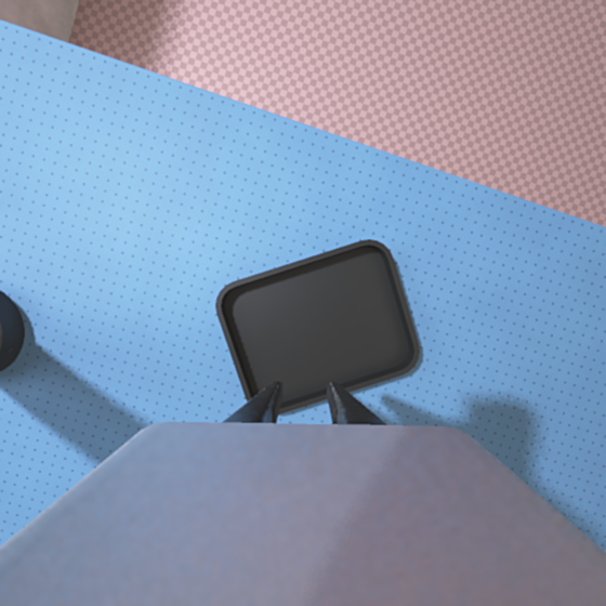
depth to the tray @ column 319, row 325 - 22.3 centimetres.
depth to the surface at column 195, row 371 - 22.7 centimetres.
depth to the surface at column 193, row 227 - 22.0 centimetres.
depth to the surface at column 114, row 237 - 21.9 centimetres.
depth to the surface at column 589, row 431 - 23.7 centimetres.
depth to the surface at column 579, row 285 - 22.8 centimetres.
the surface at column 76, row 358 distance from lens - 22.4 centimetres.
